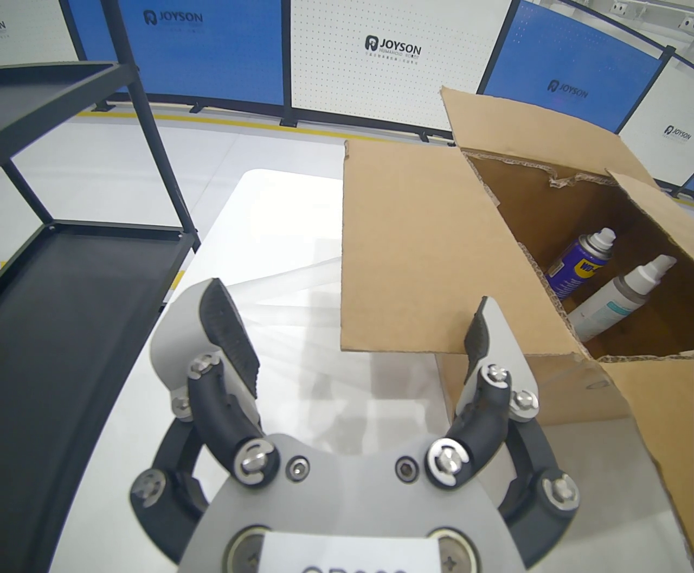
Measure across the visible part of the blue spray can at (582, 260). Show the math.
True size ≈ 4.5 cm
Edge pixels: (569, 245), (594, 274)
Size in pixels = √((594 − 569)² + (274 − 245)²) = 38 px
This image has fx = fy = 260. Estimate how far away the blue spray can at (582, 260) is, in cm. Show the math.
Distance from the camera = focal length × true size ÷ size in pixels = 260 × 4.5 ÷ 38 = 30.8 cm
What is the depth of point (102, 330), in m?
0.47
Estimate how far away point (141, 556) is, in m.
0.16
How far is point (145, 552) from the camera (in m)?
0.16
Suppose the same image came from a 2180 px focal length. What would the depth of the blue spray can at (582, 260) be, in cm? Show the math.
Distance from the camera = focal length × true size ÷ size in pixels = 2180 × 4.5 ÷ 38 = 258.2 cm
